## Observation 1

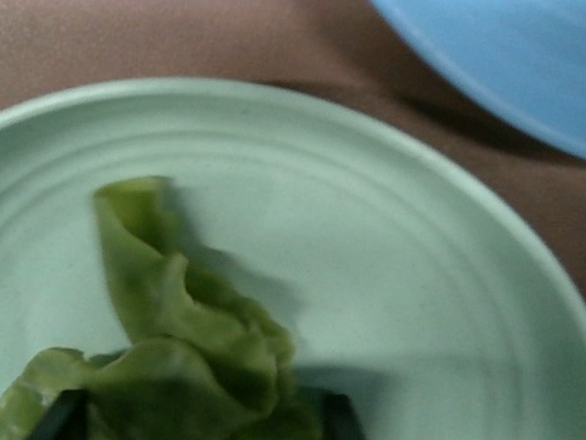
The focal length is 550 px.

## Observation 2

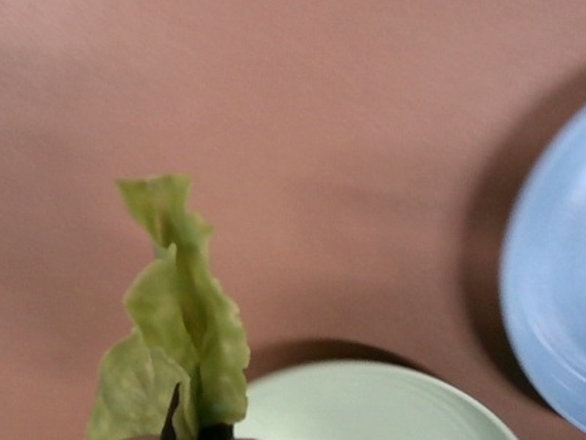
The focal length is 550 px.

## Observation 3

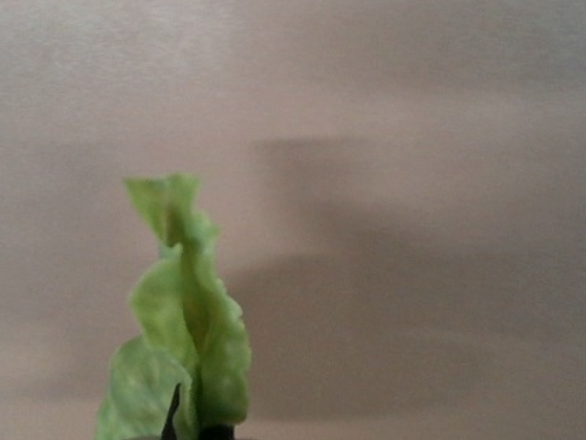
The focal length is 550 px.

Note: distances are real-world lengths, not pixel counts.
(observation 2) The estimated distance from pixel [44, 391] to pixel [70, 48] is 7 inches.
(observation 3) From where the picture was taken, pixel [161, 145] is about 8 inches away.
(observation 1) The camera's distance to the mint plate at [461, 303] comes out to 5 inches.
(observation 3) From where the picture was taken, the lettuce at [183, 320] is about 5 inches away.
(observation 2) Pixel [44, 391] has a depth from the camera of 12 inches.
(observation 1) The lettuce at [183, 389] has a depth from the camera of 5 inches.
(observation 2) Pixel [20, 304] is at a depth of 11 inches.
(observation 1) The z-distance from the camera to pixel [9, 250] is 5 inches.
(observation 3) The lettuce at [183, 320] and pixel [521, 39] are 6 inches apart.
